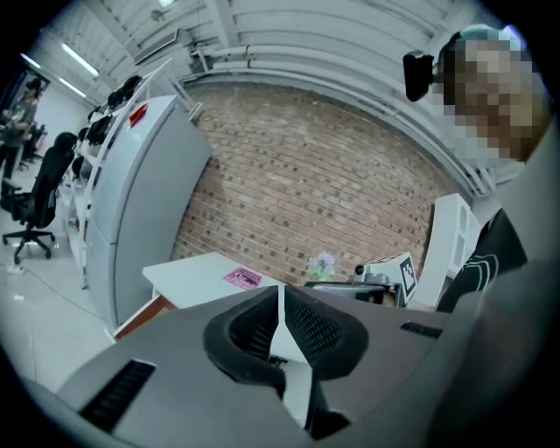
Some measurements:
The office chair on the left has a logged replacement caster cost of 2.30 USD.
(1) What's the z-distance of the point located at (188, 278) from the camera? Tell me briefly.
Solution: Somewhere near 0.506 metres.
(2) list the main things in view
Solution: brick wall, office chair, tall pale cabinet, white tabletop, pink label, black gripper, person
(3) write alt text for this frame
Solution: Fisheye view past a black gripper into a bright workspace with a person at the right edge.
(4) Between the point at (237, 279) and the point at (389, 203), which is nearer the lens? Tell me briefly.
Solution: Closer: the point at (237, 279)
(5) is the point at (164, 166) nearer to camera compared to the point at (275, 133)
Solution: Yes
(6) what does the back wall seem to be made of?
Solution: It looks like it's made of brick.
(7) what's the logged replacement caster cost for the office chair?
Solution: The logged replacement caster cost is 2.30 USD.
